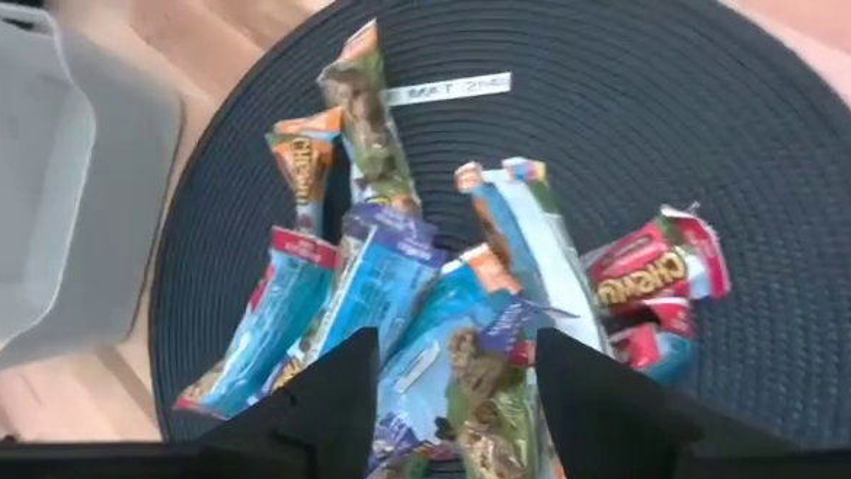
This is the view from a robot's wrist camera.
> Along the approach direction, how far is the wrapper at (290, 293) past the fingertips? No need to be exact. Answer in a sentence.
The forward distance from the fingertips along the gripper's pointing direction to the wrapper at (290, 293) is 0.10 m.
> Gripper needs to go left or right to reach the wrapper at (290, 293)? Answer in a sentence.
The side of the gripper that the wrapper at (290, 293) is on is the left.
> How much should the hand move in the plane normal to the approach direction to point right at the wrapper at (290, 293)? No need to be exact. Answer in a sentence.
In the tool frame, pointing the fingers straight at the wrapper at (290, 293) calls for a shift of 0.07 m left and 0.03 m down.
